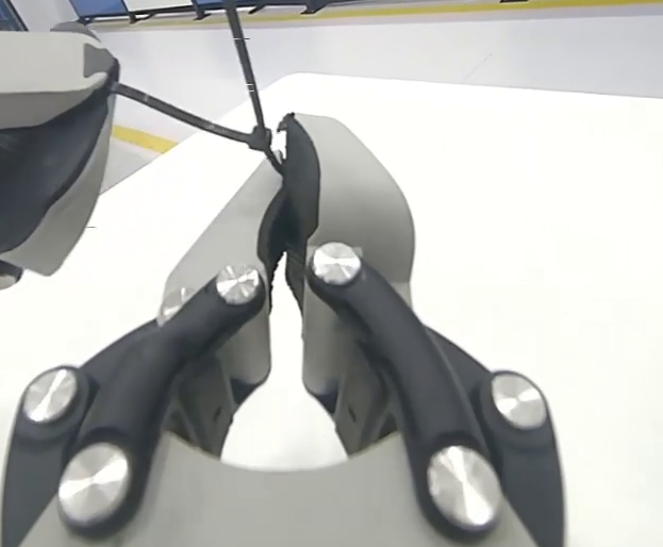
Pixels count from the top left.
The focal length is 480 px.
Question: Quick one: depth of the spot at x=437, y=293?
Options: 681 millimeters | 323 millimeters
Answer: 323 millimeters

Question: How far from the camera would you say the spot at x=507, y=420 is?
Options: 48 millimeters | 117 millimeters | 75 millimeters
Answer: 75 millimeters

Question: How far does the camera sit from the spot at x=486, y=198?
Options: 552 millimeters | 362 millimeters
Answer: 362 millimeters

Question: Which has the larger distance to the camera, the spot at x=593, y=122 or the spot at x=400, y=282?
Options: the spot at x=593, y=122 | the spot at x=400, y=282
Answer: the spot at x=593, y=122

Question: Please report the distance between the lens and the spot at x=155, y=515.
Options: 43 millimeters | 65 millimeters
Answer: 65 millimeters

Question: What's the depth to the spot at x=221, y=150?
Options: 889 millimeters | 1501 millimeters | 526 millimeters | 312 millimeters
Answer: 526 millimeters

